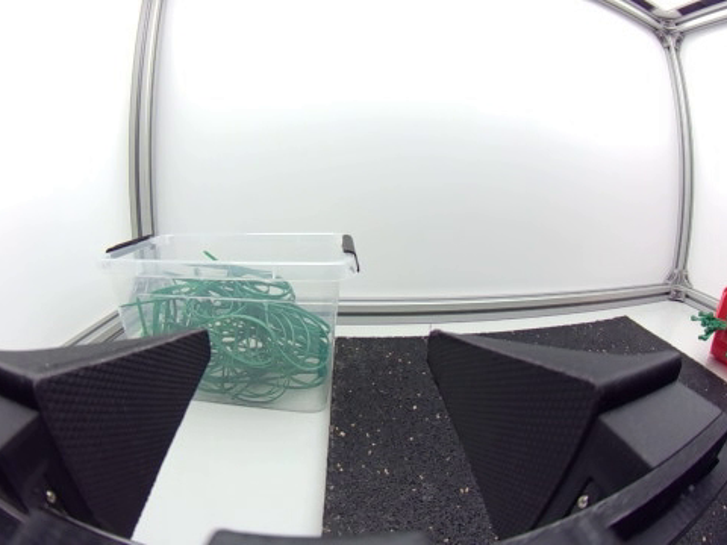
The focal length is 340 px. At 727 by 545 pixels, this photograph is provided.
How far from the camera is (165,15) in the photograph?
1.570 ft

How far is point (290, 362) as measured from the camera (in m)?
0.336

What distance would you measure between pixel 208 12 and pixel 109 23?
0.691 ft

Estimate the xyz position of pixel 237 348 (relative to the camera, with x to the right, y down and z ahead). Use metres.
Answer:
(-0.127, 0.080, 0.328)

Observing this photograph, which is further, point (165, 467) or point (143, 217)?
point (143, 217)

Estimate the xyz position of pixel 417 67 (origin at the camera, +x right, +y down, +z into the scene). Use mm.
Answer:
(111, -376, 552)

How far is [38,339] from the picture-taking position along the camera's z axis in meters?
0.294

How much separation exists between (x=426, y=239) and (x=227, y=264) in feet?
1.392

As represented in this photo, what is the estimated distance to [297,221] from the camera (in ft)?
2.004

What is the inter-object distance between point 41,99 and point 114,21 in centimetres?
24.2

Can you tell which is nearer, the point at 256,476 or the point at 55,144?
the point at 256,476

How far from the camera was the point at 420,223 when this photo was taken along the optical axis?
0.626 metres

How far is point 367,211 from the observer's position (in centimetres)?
61.4

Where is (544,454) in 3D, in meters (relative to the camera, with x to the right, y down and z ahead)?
(0.037, 0.036, 0.054)

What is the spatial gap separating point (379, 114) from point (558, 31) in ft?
1.609

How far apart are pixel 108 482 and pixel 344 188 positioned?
1.932ft

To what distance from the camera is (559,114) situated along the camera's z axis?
587 millimetres

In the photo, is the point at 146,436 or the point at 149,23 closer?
the point at 146,436

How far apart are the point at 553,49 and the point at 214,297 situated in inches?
31.40

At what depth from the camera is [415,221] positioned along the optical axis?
0.625m

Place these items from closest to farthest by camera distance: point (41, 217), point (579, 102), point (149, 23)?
point (41, 217), point (149, 23), point (579, 102)

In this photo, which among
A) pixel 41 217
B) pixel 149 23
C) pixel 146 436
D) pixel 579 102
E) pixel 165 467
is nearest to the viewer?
pixel 146 436

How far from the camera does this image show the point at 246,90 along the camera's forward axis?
542 mm
